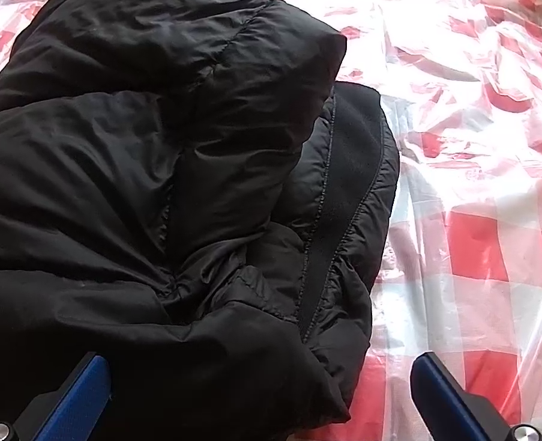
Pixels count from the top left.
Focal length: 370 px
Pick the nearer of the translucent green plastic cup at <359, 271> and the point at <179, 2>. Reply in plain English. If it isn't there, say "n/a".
n/a
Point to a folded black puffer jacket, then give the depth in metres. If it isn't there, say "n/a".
<152, 197>, 0.160 meters
